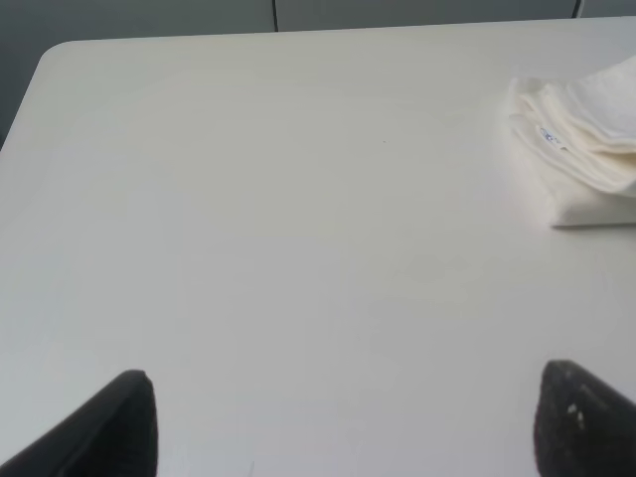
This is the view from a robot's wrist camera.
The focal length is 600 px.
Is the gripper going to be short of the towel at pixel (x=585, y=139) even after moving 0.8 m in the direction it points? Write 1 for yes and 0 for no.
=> 0
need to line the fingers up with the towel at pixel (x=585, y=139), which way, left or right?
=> Looks like right.
